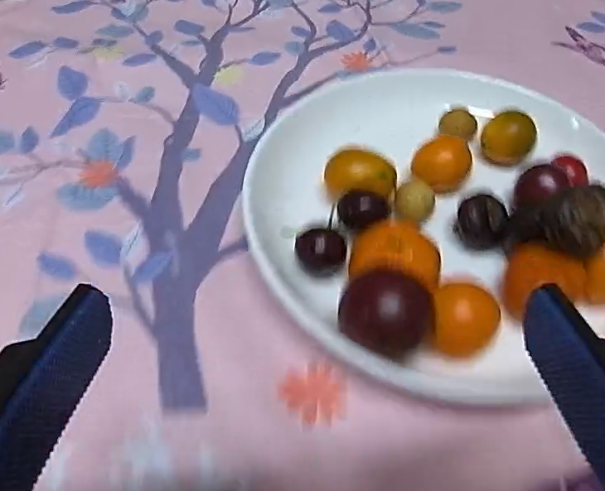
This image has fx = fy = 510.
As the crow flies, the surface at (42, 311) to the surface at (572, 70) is 46.3 cm.
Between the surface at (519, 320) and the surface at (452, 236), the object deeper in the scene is the surface at (452, 236).
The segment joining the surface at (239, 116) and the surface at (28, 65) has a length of 21.5 cm.
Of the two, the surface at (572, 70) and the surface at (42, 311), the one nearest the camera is the surface at (42, 311).
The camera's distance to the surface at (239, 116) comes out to 35.5 cm.
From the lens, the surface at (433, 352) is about 22.9 cm away.
